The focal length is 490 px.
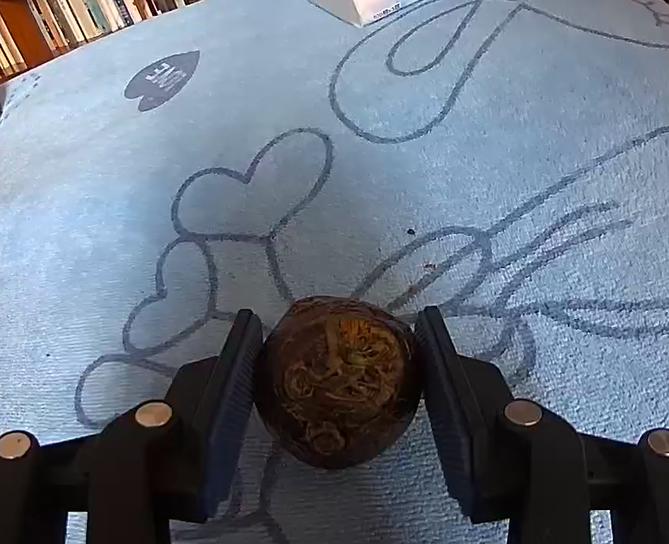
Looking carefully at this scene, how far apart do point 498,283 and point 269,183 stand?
0.349ft

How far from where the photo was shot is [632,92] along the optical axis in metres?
0.182

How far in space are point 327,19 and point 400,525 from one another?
0.993ft

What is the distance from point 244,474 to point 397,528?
0.047m

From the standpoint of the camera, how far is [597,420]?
115 millimetres

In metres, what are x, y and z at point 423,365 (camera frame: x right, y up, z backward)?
(0.021, -0.022, -0.112)

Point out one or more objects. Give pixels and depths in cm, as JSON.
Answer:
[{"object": "round dark brown fruit", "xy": [339, 380], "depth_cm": 10.5}]

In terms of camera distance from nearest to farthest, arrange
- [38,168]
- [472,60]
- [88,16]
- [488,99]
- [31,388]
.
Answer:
[31,388]
[488,99]
[472,60]
[38,168]
[88,16]

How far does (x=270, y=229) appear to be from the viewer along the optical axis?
189mm

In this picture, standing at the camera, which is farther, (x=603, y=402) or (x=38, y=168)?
(x=38, y=168)

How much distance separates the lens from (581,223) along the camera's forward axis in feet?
0.503

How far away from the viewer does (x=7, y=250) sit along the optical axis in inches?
9.11

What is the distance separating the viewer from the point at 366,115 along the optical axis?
0.217 metres

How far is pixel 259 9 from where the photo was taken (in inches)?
13.55

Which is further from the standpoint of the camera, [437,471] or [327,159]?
[327,159]

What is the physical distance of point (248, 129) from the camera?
0.236 meters

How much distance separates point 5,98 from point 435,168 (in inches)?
18.03

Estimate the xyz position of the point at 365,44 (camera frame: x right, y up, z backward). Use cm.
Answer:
(1.8, 13.2, -26.1)
